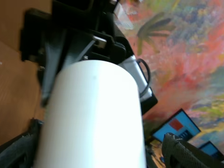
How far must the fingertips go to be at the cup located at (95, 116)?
2.4 cm
